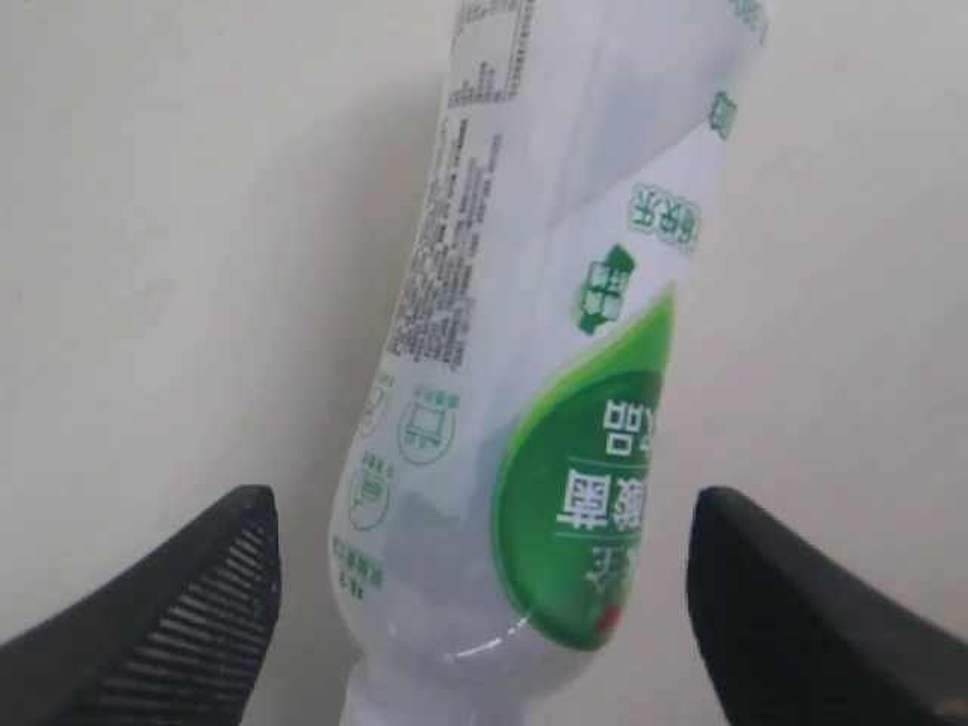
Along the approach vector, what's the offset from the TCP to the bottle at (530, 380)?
Roughly 1.7 centimetres ahead of the tips.

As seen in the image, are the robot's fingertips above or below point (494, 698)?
In the image, the robot's fingertips are above point (494, 698).

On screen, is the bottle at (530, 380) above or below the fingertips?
In the frame, the bottle at (530, 380) is above the fingertips.

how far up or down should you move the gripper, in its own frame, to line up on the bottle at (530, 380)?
Move the gripper 2.1 centimetres up.

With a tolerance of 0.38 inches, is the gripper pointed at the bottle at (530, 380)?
no

